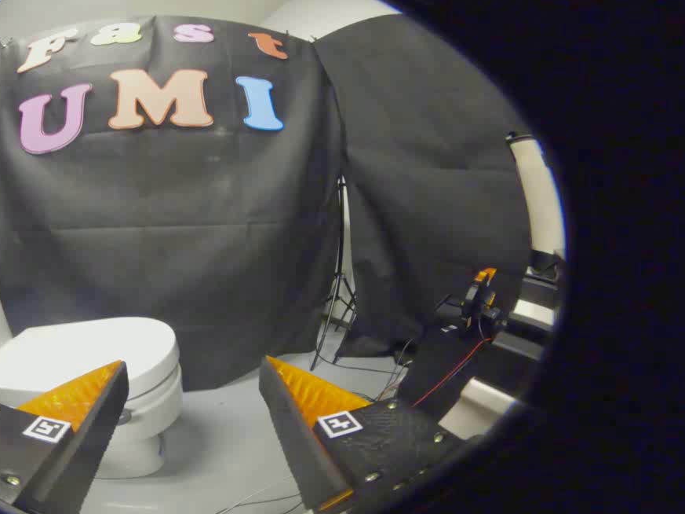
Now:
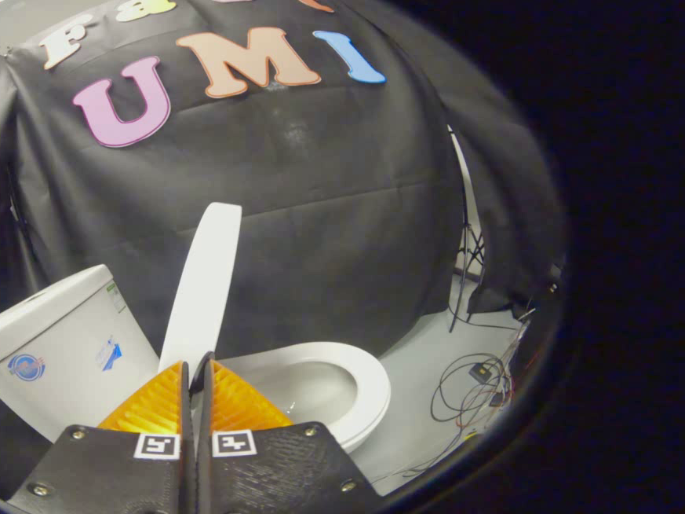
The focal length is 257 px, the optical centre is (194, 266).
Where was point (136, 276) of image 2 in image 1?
[14, 262]
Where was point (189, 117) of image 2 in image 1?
[91, 140]
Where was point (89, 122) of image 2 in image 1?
[21, 127]
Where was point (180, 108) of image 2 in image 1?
[87, 132]
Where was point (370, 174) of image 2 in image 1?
[226, 209]
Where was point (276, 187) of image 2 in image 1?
[136, 208]
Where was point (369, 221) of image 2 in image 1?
[215, 249]
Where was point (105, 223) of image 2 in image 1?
[2, 213]
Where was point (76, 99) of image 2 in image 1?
[21, 106]
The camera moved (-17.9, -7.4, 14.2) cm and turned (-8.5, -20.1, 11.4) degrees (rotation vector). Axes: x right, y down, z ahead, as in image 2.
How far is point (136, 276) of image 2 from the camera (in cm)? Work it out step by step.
Same point in image 1: (14, 262)
Lens distortion: too large to triangulate
Depth by eye: about 81.1 cm
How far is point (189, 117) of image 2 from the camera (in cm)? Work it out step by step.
Same point in image 1: (91, 140)
Lens distortion: too large to triangulate
Depth by eye: about 62.0 cm
